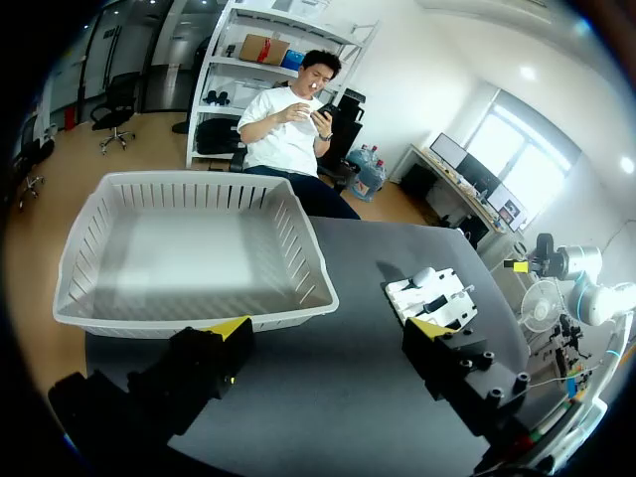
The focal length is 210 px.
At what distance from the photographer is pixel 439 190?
2905 millimetres

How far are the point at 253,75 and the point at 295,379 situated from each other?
2.260 m

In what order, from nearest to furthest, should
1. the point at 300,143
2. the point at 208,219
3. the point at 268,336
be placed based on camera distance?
the point at 268,336, the point at 208,219, the point at 300,143

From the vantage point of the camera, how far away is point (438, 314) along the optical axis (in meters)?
0.379

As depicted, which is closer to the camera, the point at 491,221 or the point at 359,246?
the point at 359,246

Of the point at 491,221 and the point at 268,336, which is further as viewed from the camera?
the point at 491,221

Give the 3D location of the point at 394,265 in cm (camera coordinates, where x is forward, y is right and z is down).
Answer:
(43.7, 14.4, 4.9)

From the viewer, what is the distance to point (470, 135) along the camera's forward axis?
2344 mm

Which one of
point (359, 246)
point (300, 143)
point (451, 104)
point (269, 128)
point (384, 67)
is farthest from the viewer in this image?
point (451, 104)

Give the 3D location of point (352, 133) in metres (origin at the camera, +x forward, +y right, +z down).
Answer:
(1.973, 0.260, -1.147)

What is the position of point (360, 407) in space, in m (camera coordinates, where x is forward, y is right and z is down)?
(0.205, 0.042, 0.212)

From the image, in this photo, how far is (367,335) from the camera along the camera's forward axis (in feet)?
0.956

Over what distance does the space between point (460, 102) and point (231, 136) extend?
3196mm

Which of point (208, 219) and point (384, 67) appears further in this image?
point (384, 67)

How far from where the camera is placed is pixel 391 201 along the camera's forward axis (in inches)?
101.46

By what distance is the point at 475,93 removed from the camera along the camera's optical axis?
2.046 metres

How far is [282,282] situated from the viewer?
0.299 m

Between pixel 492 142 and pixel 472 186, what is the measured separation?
43.15 inches

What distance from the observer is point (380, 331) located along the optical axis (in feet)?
1.000

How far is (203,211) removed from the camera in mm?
318

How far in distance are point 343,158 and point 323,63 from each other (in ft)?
4.811

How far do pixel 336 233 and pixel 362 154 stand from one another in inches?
80.81

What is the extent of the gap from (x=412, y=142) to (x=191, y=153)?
2.808 meters
